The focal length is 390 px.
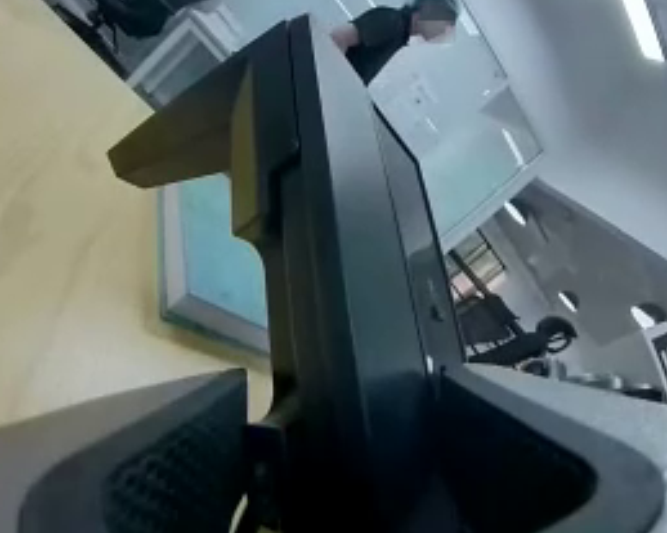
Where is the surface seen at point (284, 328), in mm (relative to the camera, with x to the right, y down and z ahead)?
(-12, 15, 94)

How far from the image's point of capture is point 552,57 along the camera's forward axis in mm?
3005

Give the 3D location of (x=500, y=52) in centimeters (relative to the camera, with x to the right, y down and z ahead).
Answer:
(150.2, -184.2, 292.1)

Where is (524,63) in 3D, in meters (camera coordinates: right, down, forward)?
(1.766, -1.802, 3.004)

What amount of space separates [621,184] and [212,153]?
4.033 m

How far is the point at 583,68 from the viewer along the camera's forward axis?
2.979m

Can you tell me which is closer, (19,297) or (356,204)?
(356,204)

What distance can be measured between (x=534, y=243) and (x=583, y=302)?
1066 mm

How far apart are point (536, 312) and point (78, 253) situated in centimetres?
620.2

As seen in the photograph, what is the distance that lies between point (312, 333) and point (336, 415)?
0.68 inches

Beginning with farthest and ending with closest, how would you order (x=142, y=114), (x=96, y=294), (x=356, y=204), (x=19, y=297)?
1. (x=142, y=114)
2. (x=96, y=294)
3. (x=19, y=297)
4. (x=356, y=204)

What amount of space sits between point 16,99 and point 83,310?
0.218m

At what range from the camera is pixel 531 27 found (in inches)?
110.99

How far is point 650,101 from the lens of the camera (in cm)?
260.0

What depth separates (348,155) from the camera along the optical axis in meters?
0.099

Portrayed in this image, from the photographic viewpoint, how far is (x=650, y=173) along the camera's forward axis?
2.890 meters

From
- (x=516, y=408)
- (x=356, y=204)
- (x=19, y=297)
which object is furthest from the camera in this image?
(x=19, y=297)

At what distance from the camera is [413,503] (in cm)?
8.2

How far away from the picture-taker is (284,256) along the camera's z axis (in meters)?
0.094

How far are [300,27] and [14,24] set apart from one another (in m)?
0.459

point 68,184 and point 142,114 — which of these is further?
point 142,114

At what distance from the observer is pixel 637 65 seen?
2.468 m

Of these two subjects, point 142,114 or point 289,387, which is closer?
point 289,387
